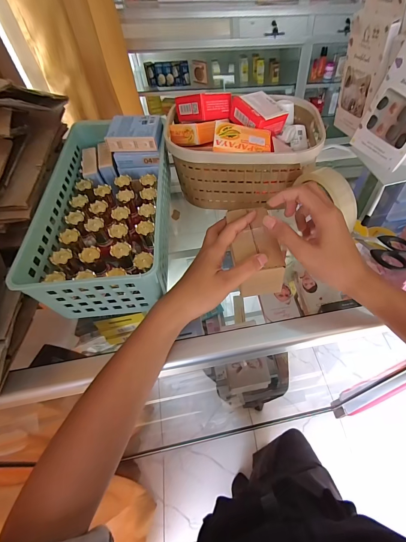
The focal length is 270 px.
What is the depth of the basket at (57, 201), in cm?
35.0
